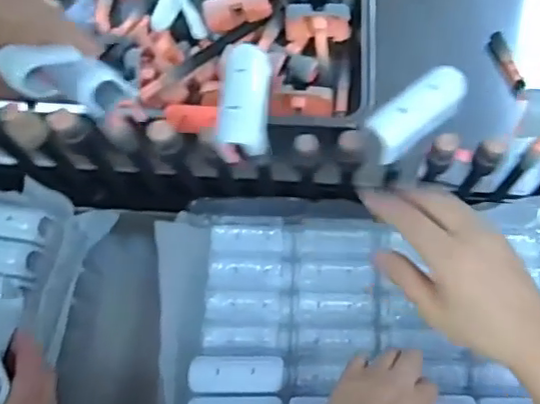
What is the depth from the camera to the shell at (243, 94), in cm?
40.8
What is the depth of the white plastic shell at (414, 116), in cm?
41.1
